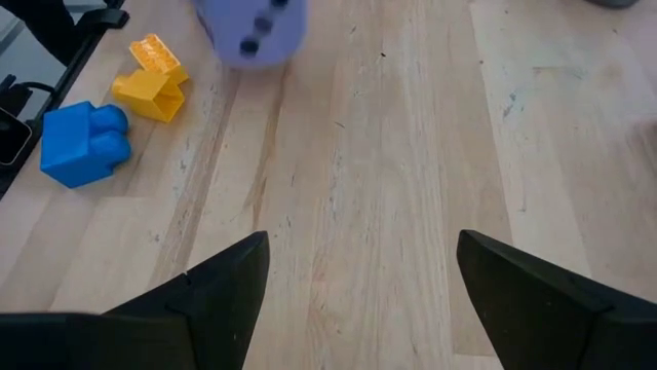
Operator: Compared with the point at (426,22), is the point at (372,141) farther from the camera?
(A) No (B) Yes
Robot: (A)
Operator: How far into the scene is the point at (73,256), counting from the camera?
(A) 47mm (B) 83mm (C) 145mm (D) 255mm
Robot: (D)
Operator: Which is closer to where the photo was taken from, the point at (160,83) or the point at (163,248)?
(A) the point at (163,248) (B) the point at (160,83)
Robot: (A)
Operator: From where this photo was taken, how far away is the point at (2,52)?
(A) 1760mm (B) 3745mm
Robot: (A)
